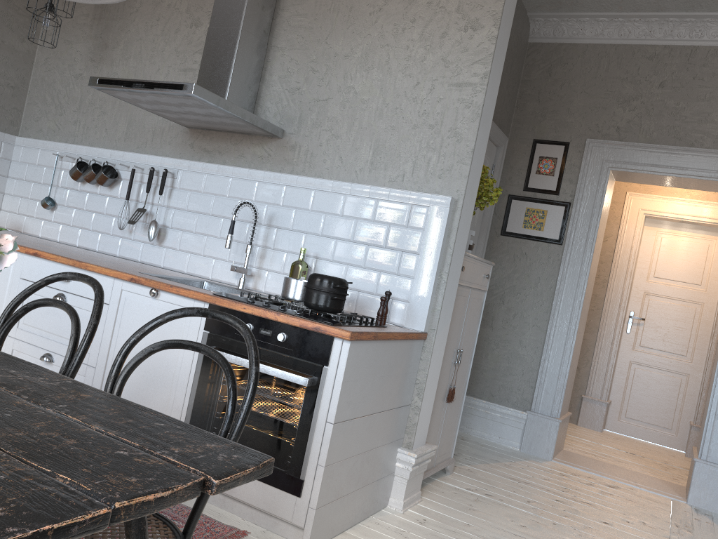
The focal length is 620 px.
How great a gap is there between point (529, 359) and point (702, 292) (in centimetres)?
243

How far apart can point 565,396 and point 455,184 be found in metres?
2.37

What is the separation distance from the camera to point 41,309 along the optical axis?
3092 millimetres

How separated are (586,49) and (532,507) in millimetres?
3374

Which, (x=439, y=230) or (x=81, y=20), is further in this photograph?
(x=81, y=20)

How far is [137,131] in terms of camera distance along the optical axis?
398 centimetres

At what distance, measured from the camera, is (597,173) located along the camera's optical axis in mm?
4633

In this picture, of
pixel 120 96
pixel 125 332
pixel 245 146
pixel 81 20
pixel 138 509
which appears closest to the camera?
pixel 138 509

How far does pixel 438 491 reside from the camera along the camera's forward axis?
132 inches

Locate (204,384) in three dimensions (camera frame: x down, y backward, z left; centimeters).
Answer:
(48, -259, 76)

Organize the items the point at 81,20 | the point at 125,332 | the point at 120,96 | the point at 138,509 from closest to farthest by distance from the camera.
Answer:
the point at 138,509 → the point at 125,332 → the point at 120,96 → the point at 81,20

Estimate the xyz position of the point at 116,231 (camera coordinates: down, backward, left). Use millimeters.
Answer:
(-236, -3908, 1693)

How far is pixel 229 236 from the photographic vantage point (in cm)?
317

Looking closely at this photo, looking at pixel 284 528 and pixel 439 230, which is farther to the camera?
pixel 439 230

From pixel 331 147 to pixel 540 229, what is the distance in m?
2.10

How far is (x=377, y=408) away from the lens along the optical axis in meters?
2.66

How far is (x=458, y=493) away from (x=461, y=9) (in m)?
2.54

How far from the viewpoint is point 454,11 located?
310cm

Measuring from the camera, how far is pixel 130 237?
12.6 feet

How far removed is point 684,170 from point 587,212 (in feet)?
2.33

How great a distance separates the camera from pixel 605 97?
468cm

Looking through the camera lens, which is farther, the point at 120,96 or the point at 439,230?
the point at 120,96

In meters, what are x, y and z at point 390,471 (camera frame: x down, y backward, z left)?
(0.95, -2.93, -0.02)
